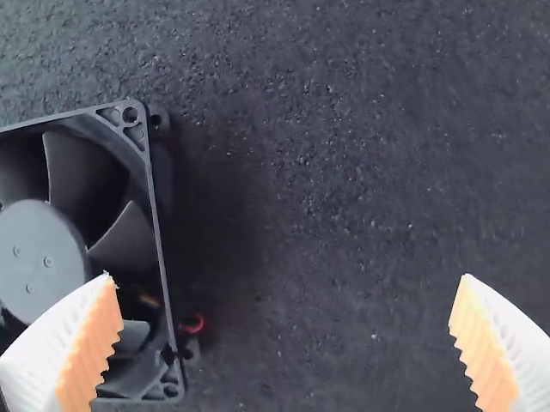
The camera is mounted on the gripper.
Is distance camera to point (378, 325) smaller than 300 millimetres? yes
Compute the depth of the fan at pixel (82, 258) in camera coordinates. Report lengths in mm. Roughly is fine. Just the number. 129
